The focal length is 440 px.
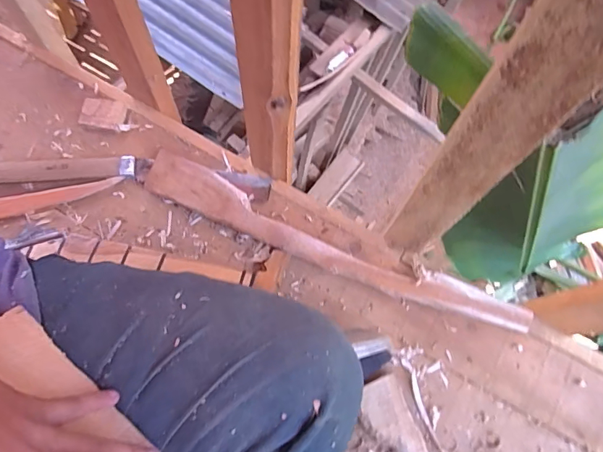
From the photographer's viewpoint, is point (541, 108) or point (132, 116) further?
point (132, 116)

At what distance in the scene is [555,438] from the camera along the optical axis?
0.498m

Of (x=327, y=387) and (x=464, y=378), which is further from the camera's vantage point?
(x=464, y=378)

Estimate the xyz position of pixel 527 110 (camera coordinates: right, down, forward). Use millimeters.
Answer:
(143, -73, 281)

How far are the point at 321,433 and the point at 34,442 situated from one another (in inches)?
6.83

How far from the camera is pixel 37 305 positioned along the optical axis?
14.72 inches

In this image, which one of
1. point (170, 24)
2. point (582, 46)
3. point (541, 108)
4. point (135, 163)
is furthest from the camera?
point (170, 24)

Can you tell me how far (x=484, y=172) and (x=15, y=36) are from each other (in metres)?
0.695

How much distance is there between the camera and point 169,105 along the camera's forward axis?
62.1 cm

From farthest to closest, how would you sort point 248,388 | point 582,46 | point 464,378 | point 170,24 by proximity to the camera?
point 170,24, point 464,378, point 248,388, point 582,46

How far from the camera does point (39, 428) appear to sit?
0.249m

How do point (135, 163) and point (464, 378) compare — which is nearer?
point (464, 378)

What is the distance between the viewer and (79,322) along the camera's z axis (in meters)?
0.355

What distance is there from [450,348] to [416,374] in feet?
0.174

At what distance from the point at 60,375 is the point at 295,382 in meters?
0.170

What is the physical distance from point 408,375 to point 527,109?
1.140ft

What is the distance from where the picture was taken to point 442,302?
534mm

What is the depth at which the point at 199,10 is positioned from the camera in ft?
5.281

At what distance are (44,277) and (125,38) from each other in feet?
0.906

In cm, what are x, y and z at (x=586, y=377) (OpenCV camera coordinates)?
(32.9, 17.5, 51.2)

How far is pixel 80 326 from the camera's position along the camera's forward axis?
1.155 feet

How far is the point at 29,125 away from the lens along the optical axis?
2.057ft

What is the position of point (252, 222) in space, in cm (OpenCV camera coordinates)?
(-6.3, -0.4, 56.4)
